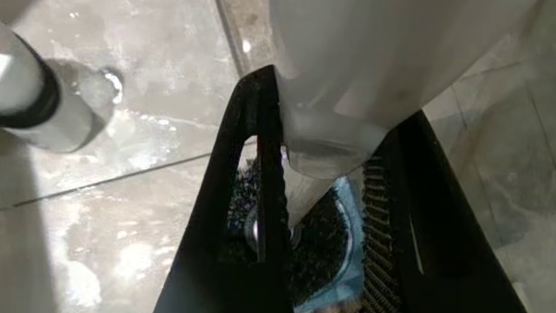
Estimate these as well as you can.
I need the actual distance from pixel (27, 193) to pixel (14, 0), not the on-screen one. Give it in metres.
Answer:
0.199
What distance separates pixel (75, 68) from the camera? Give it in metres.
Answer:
0.588
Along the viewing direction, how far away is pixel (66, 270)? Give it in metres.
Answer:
0.562
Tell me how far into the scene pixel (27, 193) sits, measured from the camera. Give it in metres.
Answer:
0.567
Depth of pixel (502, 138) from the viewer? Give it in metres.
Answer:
0.621
